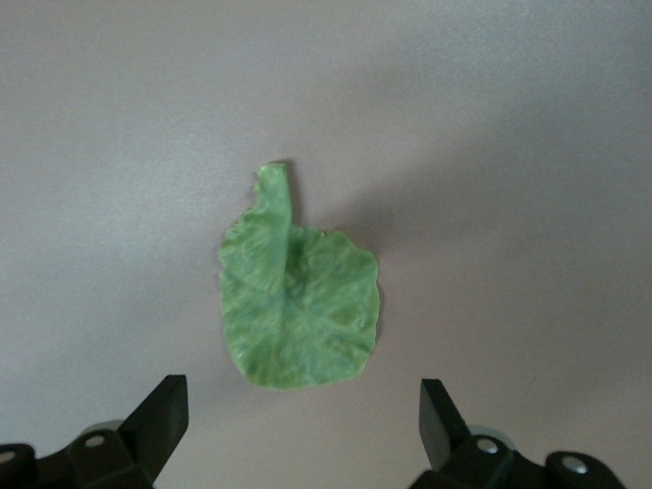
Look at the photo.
What distance is the surface at (615, 222) from the camera at? Answer: 24.5 cm.
If I'm looking through this camera, how far away is the surface at (44, 256)? Answer: 25.0 cm.
The surface at (258, 209) is how far from the camera? Answer: 23.0 cm.
What's the z-distance of the surface at (436, 222) from the camera? Answer: 24.5 cm.
Which object has the greater depth, the surface at (211, 43) or the surface at (156, 321)? Answer: The surface at (156, 321).
